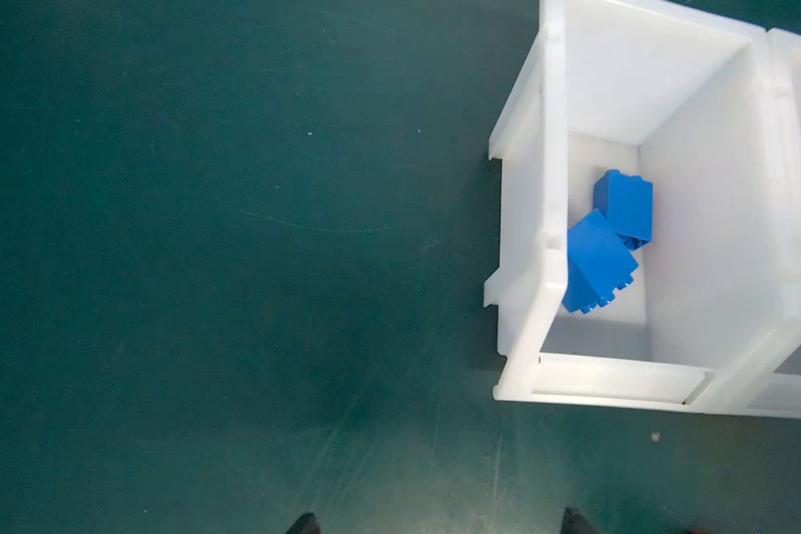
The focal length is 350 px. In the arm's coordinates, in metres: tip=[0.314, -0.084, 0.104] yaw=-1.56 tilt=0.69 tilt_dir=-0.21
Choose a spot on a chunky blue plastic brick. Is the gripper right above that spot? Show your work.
Chunky blue plastic brick: pixel (621, 193)
Where the gripper would land: (404, 452)
Gap right in the picture ~ 0.130 m
Gap up in the picture ~ 0.140 m
Picture right, in the arm's axes = (cos(yaw), sin(yaw)) = (cos(-1.56), sin(-1.56)) = (0.011, -1.000)
Picture up, in the arm's axes = (-sin(yaw), cos(yaw)) = (1.000, 0.011)
Move = gap right * picture right + gap up * picture up = 0.130 * (0.011, -1.000) + 0.140 * (1.000, 0.011) = (0.141, -0.128) m
Goal = tip + move = (0.314, -0.084) + (0.141, -0.128) = (0.455, -0.212) m
Length of the move = sqrt(0.141**2 + (-0.128)**2) = 0.190 m
Lined up (within 0.02 m)? 0.190 >= 0.02, so no
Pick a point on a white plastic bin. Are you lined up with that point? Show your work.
White plastic bin: pixel (646, 92)
Where the gripper would land: (404, 452)
Gap right in the picture ~ 0.134 m
Gap up in the picture ~ 0.188 m
Picture right, in the arm's axes = (cos(yaw), sin(yaw)) = (cos(-1.56), sin(-1.56)) = (0.011, -1.000)
Picture up, in the arm's axes = (-sin(yaw), cos(yaw)) = (1.000, 0.011)
Move = gap right * picture right + gap up * picture up = 0.134 * (0.011, -1.000) + 0.188 * (1.000, 0.011) = (0.189, -0.132) m
Goal = tip + move = (0.314, -0.084) + (0.189, -0.132) = (0.503, -0.216) m
Length of the move = sqrt(0.189**2 + (-0.132)**2) = 0.231 m
Lined up (within 0.02 m)? 0.231 >= 0.02, so no
